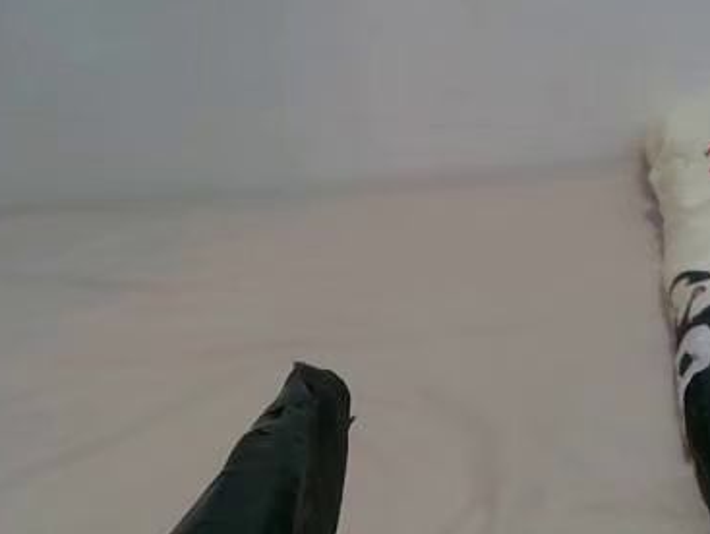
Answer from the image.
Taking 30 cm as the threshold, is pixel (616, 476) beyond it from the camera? yep
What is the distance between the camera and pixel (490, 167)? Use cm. around 89.8 cm
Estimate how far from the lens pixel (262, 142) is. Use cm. around 93.6 cm
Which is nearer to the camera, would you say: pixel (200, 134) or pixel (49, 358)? pixel (49, 358)
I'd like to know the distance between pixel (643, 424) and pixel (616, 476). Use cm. around 5.2 cm
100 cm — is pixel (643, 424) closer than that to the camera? yep
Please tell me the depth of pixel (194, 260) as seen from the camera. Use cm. around 83.7 cm
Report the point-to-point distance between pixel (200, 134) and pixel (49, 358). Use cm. around 31.9 cm
